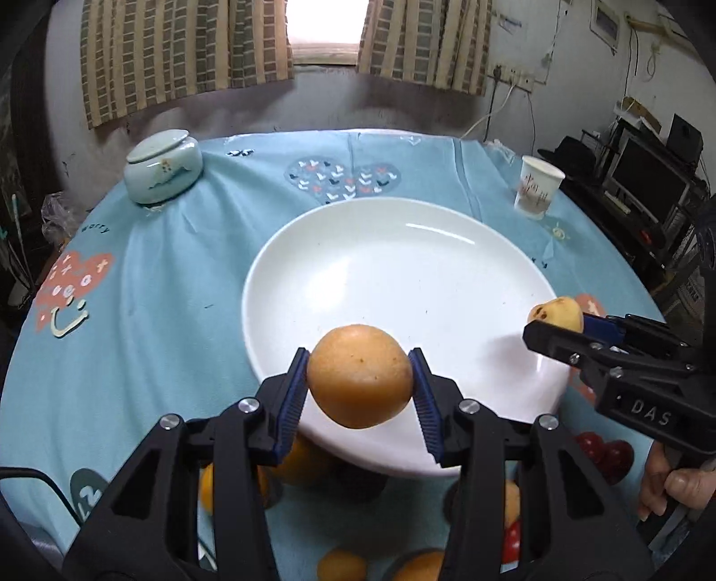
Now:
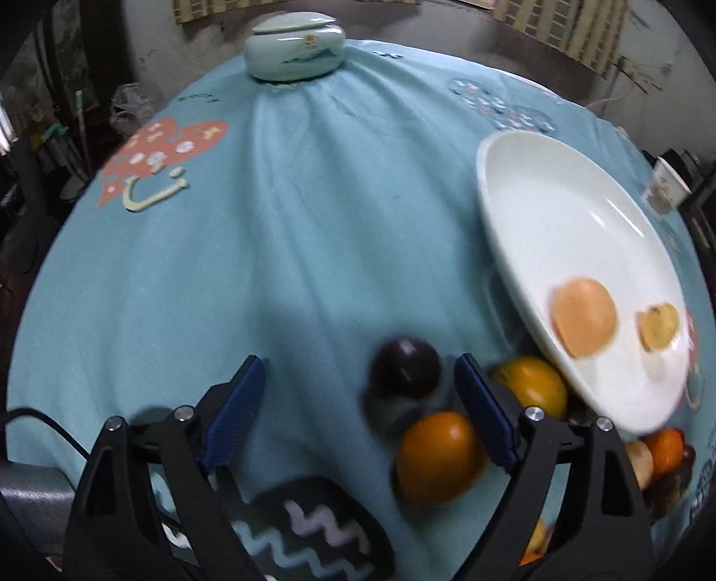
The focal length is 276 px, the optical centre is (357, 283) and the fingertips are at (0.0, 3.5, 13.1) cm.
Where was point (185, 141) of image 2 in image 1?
[86, 275]
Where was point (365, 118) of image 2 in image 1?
[203, 234]
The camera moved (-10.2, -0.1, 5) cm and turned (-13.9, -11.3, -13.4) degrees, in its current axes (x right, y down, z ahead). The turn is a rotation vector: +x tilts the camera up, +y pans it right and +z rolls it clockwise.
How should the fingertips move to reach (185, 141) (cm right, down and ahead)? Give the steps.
In image 1: (86, 275)
Lens distortion: too large to triangulate
Depth ≈ 20.1 cm
Right of the camera ≈ -16.6 cm
Down from the camera ≈ -13.6 cm
Offset = (right, down, depth) - fingertips = (-16.6, -13.6, 20.1) - (0.0, 3.5, 13.1) = (-16.6, -17.1, 7.0) cm
Would the fingertips close on that exact spot? no
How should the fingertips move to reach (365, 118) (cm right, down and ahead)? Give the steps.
In image 1: (203, 234)
Lens distortion: too large to triangulate
Depth ≈ 22.3 cm
Right of the camera ≈ 0.7 cm
Down from the camera ≈ -15.3 cm
Offset = (right, down, depth) - fingertips = (0.7, -15.3, 22.3) - (0.0, 3.5, 13.1) = (0.7, -18.8, 9.2) cm
Would the fingertips close on that exact spot? no
